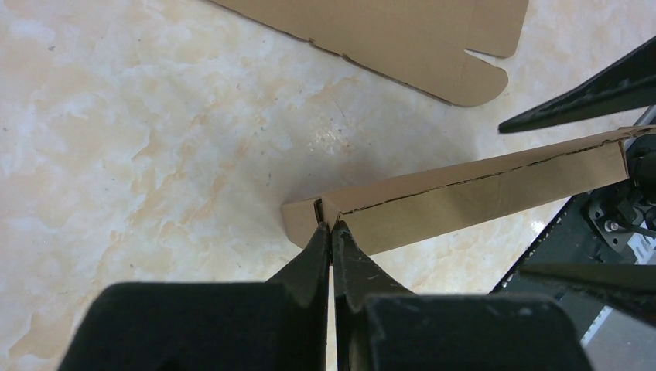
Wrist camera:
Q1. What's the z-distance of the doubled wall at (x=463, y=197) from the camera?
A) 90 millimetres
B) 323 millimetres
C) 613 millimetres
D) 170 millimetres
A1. D

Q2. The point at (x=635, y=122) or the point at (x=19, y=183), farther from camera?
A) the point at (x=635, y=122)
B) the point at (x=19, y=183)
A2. A

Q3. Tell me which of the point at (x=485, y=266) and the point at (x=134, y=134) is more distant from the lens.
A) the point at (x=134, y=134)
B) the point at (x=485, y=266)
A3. B

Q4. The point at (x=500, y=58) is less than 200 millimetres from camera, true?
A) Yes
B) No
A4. B

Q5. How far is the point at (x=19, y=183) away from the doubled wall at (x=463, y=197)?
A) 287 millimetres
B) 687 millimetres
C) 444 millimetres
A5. A

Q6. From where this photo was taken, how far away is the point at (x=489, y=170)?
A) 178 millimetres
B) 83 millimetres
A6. A

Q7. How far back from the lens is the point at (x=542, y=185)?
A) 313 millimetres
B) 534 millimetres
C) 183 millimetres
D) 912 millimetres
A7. C

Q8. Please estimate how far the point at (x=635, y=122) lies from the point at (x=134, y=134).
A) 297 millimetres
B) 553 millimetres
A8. B

